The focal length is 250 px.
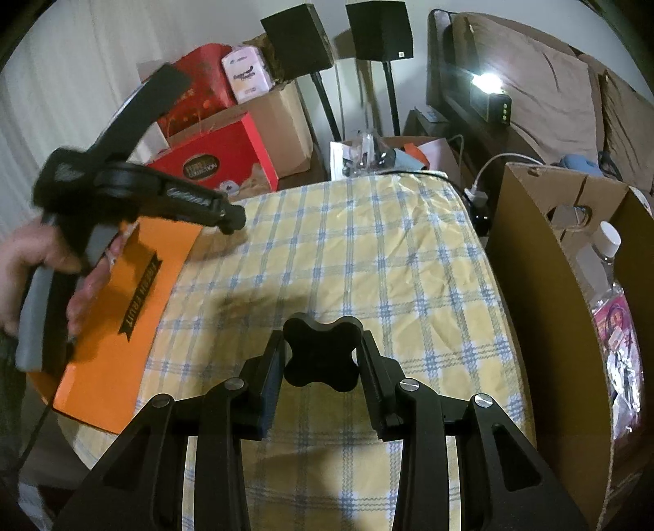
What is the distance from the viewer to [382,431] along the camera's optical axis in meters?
0.062

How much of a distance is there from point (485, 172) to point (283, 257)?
0.435m

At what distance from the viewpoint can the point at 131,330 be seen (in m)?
0.187

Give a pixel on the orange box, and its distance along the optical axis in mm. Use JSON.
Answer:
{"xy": [119, 311], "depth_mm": 173}

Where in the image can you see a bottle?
(601, 253)

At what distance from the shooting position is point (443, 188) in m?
0.258

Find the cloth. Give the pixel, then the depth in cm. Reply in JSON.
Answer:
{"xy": [368, 253], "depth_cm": 22.5}

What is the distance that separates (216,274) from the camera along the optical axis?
0.257 m

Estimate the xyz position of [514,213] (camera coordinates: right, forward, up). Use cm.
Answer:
(18.0, 17.9, 5.3)

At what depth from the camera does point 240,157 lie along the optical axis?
0.560 m

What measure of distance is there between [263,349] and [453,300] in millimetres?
154

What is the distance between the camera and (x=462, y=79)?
57.1 cm

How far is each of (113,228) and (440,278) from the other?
0.255 metres

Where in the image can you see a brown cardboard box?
[544, 286]

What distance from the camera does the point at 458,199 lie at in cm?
24.1

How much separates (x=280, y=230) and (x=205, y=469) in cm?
25.5

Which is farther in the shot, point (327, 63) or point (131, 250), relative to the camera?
point (327, 63)

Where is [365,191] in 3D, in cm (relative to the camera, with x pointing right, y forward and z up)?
(5.2, 28.3, 9.3)

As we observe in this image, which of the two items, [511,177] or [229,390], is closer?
[229,390]

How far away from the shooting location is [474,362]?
14.2cm

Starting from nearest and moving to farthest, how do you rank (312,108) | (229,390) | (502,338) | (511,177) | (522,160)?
1. (229,390)
2. (502,338)
3. (511,177)
4. (522,160)
5. (312,108)
